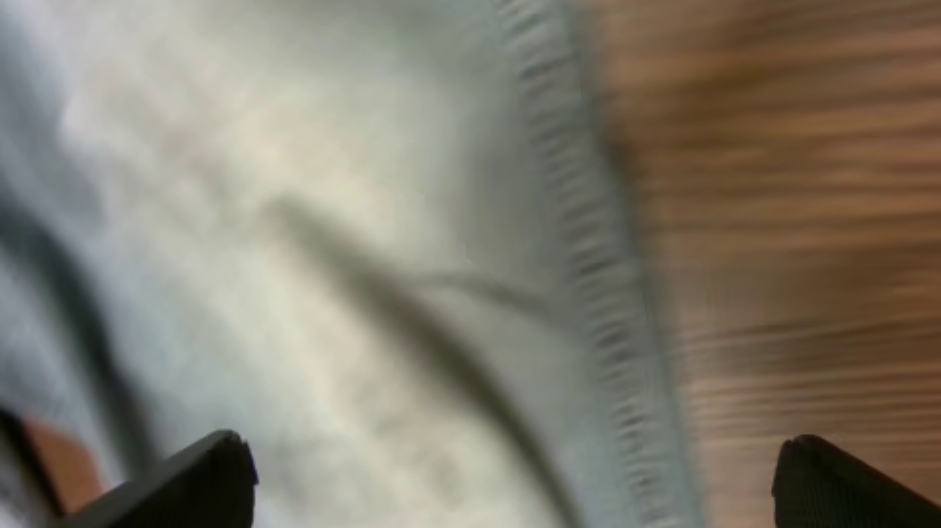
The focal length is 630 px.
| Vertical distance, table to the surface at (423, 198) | 0 millimetres |
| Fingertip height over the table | 88 millimetres |
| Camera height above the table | 161 millimetres |
